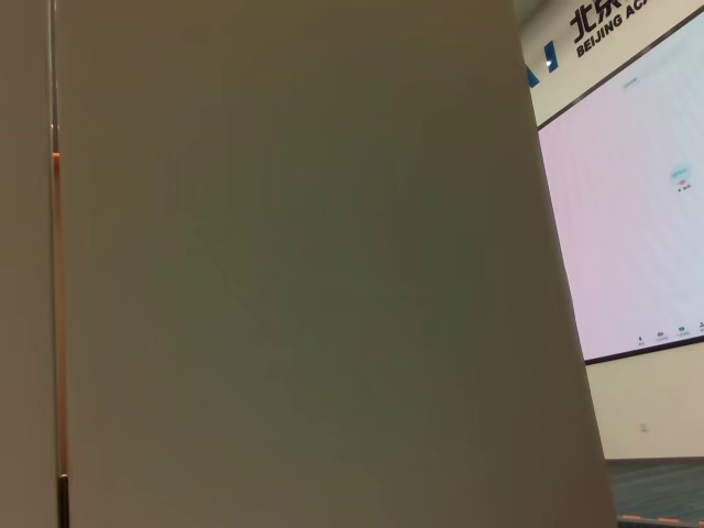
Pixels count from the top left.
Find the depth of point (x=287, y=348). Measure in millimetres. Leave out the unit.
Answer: 448
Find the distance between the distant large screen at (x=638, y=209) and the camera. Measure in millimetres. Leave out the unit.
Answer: 3366
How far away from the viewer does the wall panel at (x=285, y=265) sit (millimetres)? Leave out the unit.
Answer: 453
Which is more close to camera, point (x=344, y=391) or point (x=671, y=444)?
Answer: point (x=344, y=391)
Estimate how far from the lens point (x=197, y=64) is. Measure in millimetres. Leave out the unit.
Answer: 448
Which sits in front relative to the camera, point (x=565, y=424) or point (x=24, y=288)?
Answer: point (x=24, y=288)
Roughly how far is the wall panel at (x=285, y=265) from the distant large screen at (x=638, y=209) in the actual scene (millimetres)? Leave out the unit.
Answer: 3266
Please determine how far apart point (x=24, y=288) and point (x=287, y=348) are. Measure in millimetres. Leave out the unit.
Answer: 163
